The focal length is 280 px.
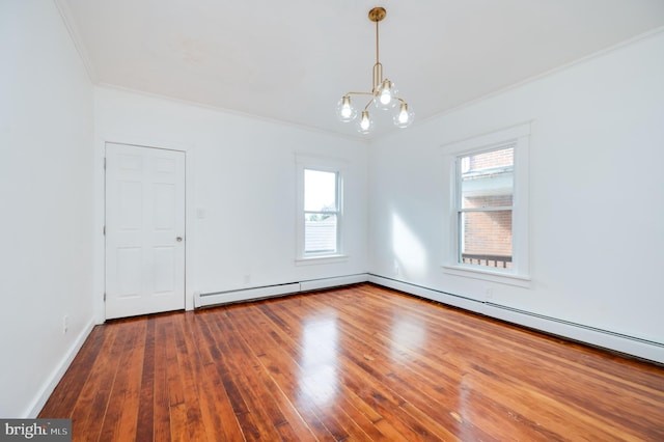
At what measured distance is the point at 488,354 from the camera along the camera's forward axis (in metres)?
2.54

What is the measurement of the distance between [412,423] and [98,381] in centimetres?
228

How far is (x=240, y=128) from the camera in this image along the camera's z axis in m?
4.18

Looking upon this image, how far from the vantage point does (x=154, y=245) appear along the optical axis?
3592mm

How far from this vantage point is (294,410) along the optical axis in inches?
70.1

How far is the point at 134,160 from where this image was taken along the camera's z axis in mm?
3475

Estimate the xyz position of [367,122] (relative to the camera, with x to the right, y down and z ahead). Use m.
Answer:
(0.30, -0.83, 2.38)

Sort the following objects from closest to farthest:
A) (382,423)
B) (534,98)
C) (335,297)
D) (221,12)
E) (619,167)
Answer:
(382,423) < (221,12) < (619,167) < (534,98) < (335,297)

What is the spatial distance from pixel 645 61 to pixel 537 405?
3.00m

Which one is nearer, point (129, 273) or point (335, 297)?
point (129, 273)

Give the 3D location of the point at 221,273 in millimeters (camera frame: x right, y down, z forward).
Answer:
(-1572, 745, 3996)

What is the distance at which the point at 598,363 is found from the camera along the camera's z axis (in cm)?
237

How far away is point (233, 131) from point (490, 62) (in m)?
3.31

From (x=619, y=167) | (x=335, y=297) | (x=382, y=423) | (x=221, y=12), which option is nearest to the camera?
(x=382, y=423)

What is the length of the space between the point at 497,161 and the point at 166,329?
444 centimetres

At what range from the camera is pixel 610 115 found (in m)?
2.63

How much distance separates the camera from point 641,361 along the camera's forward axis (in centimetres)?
240

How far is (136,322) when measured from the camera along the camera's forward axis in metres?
3.33

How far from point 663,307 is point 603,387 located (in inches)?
38.9

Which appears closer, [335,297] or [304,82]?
[304,82]

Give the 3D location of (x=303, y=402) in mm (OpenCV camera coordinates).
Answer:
(-189, 1201, 1863)

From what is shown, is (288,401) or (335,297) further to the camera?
(335,297)

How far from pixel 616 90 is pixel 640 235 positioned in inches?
52.6
